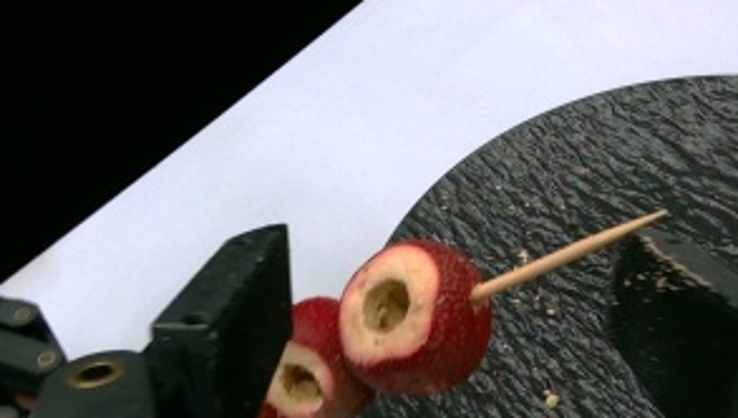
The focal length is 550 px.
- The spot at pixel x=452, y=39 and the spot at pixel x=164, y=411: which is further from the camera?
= spot at pixel x=452, y=39
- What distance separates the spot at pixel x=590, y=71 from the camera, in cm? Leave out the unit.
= 29.1
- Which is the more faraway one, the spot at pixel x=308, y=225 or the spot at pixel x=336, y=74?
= spot at pixel x=336, y=74
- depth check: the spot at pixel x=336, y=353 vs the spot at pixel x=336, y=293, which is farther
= spot at pixel x=336, y=293
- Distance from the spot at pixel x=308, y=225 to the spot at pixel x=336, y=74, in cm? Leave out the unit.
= 16.6
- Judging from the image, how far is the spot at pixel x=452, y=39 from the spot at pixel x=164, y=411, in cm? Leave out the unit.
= 36.1
